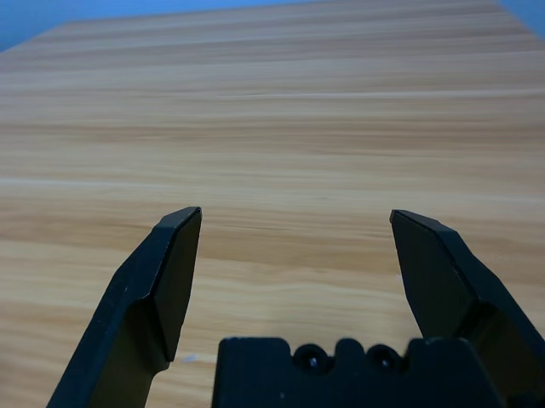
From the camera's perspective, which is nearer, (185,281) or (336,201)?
(185,281)

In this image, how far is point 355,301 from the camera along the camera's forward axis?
0.221 m

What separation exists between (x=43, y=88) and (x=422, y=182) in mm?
681

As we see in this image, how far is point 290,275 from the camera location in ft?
0.805

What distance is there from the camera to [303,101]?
0.456m

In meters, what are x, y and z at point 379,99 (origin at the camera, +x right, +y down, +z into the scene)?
(0.141, -0.131, 0.425)

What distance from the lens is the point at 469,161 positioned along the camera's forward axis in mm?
309

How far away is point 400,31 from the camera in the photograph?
0.604 m

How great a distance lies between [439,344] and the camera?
0.202ft

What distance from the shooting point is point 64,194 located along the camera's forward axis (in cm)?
37.7

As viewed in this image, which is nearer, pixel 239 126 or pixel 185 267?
pixel 185 267

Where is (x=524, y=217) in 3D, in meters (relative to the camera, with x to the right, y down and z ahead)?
(0.193, 0.011, 0.251)

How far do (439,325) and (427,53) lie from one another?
52.8cm

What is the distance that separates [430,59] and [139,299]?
1.787 ft

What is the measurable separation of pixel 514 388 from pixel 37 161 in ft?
1.715

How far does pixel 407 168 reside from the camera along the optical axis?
31.5 centimetres

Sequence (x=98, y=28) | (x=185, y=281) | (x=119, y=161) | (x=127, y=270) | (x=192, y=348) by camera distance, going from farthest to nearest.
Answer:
(x=98, y=28), (x=119, y=161), (x=192, y=348), (x=185, y=281), (x=127, y=270)

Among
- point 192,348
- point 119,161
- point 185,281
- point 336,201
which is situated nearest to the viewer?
point 185,281

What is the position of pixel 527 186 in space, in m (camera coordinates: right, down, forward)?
(0.212, -0.013, 0.273)

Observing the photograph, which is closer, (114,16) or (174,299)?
(174,299)

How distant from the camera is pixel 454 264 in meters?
0.088

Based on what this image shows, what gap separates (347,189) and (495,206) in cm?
11.6

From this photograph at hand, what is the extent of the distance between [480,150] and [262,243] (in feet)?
0.741
